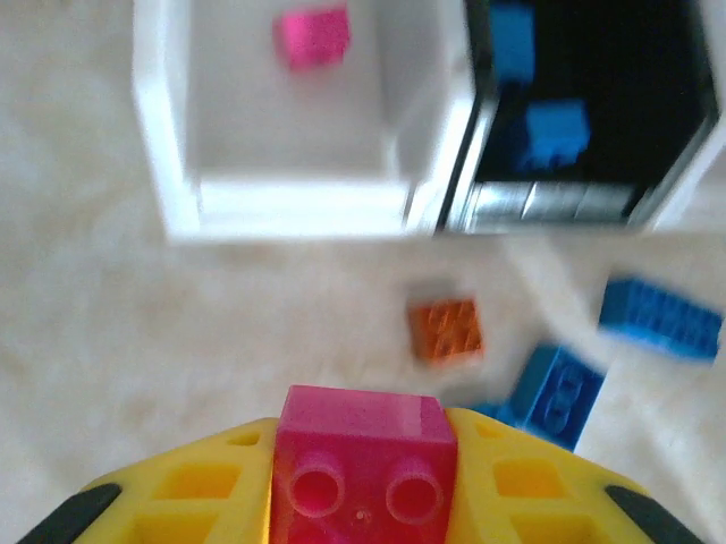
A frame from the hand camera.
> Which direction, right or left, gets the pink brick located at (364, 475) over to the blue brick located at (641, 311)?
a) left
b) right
b
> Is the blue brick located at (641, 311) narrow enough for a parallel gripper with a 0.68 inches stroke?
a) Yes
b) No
b
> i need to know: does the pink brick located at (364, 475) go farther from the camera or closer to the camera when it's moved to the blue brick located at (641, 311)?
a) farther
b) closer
a
